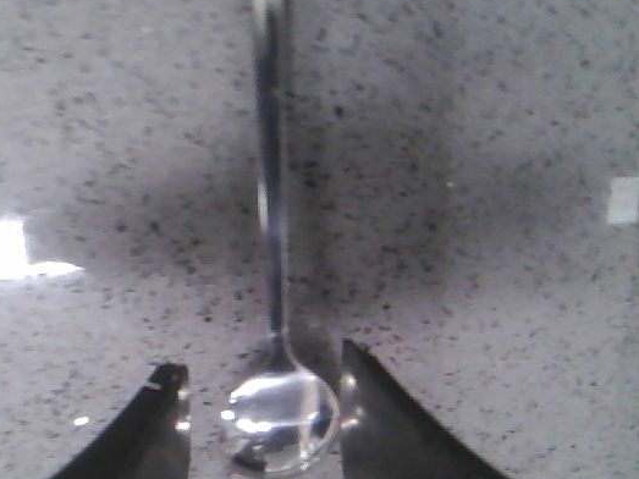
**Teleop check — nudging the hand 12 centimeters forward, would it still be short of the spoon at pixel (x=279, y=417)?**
no

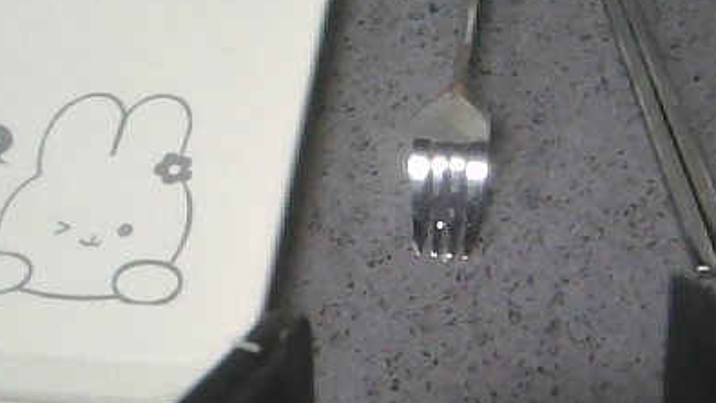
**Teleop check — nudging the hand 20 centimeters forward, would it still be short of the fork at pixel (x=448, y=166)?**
no

